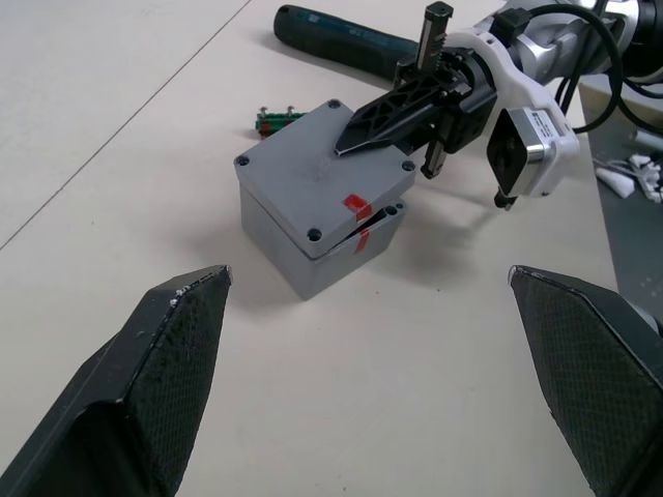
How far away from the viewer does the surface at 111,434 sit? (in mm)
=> Approx. 56 mm
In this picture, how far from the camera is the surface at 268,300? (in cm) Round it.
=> Approx. 24 cm
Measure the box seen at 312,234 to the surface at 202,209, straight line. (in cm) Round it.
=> Approx. 10 cm
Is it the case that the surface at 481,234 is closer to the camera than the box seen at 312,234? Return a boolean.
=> False
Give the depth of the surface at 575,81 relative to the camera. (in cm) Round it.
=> Approx. 30 cm
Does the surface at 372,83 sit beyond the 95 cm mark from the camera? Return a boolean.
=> False
